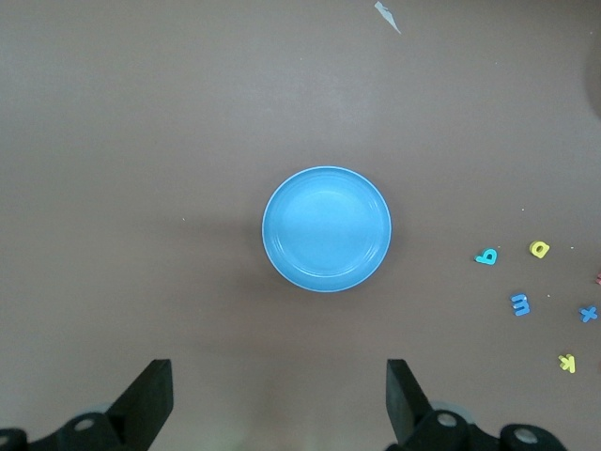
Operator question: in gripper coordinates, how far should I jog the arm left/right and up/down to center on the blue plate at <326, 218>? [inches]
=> Right: 1.8 in and up: 1.7 in
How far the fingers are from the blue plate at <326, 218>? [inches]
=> About 16.3 in
